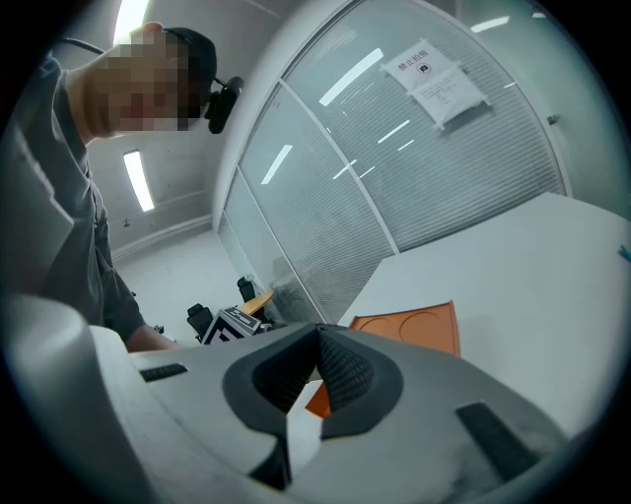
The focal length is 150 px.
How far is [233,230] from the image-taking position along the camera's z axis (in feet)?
7.930

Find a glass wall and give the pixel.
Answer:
(415,166)

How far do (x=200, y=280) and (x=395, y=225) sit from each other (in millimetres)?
3767

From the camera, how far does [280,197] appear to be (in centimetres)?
134.2

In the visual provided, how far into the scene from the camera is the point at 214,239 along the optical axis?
3210mm

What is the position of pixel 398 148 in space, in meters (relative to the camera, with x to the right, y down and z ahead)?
(0.436, -0.547, 0.641)

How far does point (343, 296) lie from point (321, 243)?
539 mm

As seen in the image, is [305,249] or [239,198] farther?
[239,198]

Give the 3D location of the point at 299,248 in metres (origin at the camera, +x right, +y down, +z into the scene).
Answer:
(-0.173, -0.020, 1.453)

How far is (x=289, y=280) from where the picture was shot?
181.9cm

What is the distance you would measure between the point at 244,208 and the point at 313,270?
1.288 meters

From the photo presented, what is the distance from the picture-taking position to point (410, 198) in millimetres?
713

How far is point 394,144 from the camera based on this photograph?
64.4 cm

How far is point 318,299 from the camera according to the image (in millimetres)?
1598

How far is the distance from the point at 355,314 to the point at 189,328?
374.4cm

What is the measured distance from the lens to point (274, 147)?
1.141m

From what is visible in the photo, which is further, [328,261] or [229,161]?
[229,161]

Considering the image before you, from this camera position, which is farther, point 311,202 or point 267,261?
point 267,261
